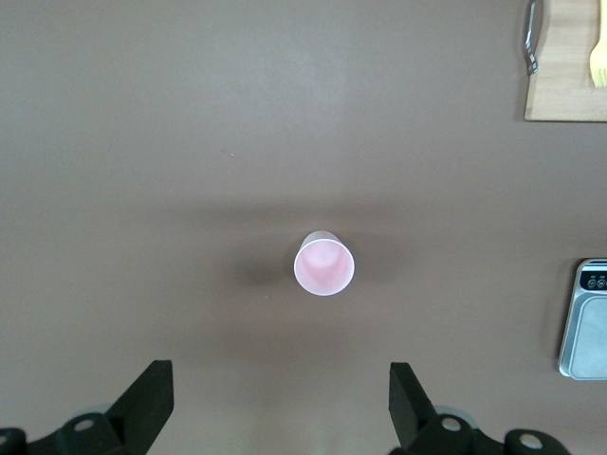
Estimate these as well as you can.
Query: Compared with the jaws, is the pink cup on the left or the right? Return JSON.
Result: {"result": "right"}
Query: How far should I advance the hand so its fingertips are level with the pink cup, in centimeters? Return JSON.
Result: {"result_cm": 38.1}
